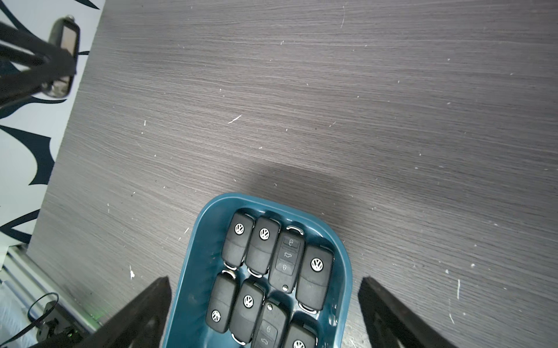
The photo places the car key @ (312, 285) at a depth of 21cm.
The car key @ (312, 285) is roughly 3cm across.
